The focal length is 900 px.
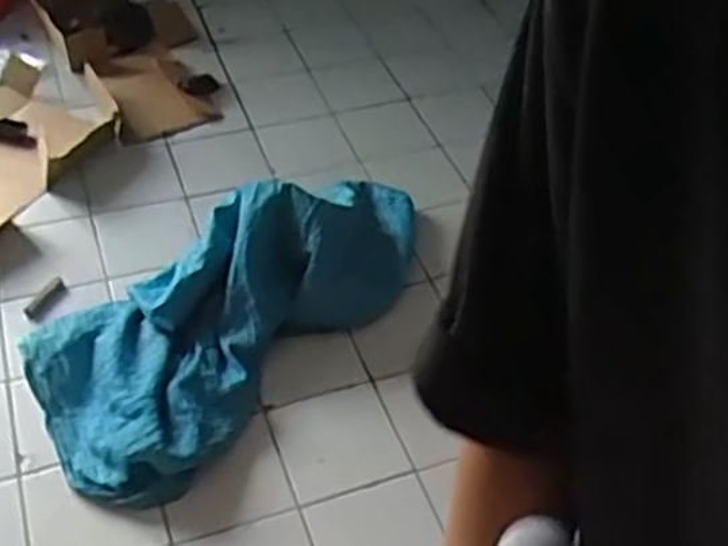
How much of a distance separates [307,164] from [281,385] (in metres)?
0.69

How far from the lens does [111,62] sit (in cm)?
225.7

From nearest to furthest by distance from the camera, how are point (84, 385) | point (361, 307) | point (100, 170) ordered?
point (84, 385), point (361, 307), point (100, 170)

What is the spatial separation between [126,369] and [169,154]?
2.201 feet

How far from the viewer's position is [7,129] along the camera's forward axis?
6.678 ft

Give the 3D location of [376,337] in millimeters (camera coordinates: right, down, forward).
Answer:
(23, 120, 1671)

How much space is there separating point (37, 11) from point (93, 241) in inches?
31.12

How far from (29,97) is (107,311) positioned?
78.5 centimetres

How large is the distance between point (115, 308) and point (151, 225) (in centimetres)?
31.1

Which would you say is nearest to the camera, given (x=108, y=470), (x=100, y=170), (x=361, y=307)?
(x=108, y=470)

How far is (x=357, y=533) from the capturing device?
1.39 metres

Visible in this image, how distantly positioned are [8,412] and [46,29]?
1.13 meters

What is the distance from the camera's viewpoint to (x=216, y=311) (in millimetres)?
1590

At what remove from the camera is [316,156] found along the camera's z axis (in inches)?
82.28

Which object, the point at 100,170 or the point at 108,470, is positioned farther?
the point at 100,170

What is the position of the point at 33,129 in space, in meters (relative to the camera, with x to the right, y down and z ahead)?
(-0.754, -0.328, 2.063)

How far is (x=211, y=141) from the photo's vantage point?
2.08 metres

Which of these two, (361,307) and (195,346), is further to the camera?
(361,307)

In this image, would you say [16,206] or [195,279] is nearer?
[195,279]

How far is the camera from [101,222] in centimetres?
185.1

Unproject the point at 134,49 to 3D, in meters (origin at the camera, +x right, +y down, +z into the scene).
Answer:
(-0.589, -0.574, 2.318)

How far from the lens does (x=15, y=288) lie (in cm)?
171.9

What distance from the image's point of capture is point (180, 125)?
210.3 centimetres
